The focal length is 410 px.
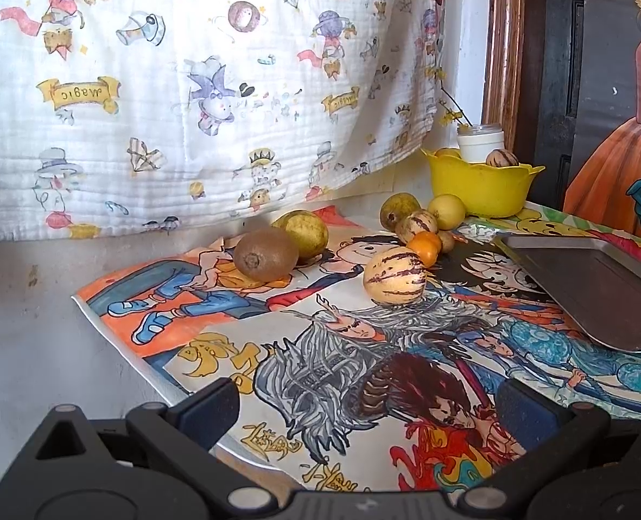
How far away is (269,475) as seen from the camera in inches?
5.94

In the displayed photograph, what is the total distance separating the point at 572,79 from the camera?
76.9 cm

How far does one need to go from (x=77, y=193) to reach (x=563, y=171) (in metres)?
0.993

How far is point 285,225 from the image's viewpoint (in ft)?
1.326

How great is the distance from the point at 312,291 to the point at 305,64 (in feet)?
0.813

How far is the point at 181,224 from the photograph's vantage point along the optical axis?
372 mm

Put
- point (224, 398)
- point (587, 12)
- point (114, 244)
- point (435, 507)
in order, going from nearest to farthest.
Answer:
point (435, 507) < point (224, 398) < point (114, 244) < point (587, 12)

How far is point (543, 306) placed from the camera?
340 mm

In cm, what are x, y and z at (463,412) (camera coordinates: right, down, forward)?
(7.5, 8.2, 19.5)

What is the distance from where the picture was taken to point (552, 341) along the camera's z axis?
0.919ft

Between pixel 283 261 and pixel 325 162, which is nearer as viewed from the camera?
pixel 283 261

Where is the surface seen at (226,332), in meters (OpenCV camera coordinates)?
(-0.064, 0.048, 0.263)

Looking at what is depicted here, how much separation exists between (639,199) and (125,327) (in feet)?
3.401

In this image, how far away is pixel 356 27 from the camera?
1.436ft

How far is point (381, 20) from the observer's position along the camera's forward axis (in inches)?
18.36

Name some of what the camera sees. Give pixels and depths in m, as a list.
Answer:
- yellow-green fruit (303, 233): 0.400 m
- brown kiwi (265, 254): 0.348 m
- empty grey metal tray (609, 295): 0.354 m
- printed white cloth (175, 70): 0.309 m
- yellow bowl (481, 181): 0.586 m
- striped pepino melon (394, 276): 0.312 m

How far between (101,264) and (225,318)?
15.4 centimetres

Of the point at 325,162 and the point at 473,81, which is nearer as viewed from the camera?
the point at 325,162
